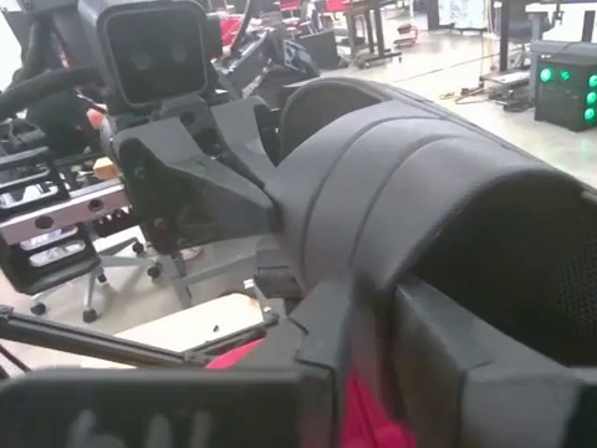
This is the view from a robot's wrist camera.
Is it more than 4 inches from the camera to the spot at 299,161?

yes

Is it more than 5 inches from the camera to the spot at 91,205?

yes

Is it more than 5 inches from the camera to the spot at 149,193?

yes

Is it more than 5 inches from the camera to the spot at 107,116?

yes

Is it more than 3.9 inches from the camera to the spot at 178,79?

yes

Is it more than 4.5 inches from the camera to the spot at 185,161?

yes

From the camera, how far is the spot at 249,390?

approx. 1.4 inches

